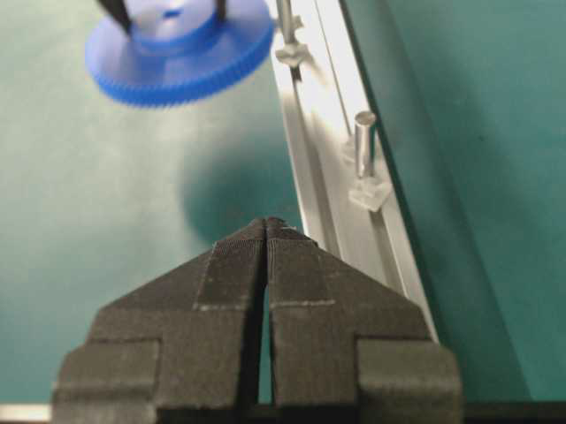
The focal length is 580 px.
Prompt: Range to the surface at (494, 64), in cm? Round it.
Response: approx. 43 cm

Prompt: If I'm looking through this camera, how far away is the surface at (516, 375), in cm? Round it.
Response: approx. 31 cm

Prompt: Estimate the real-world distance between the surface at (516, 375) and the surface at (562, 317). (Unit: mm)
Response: approx. 45 mm

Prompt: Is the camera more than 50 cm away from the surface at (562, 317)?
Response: no

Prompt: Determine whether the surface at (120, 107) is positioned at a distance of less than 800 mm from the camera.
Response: yes

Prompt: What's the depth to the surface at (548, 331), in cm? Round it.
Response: approx. 32 cm

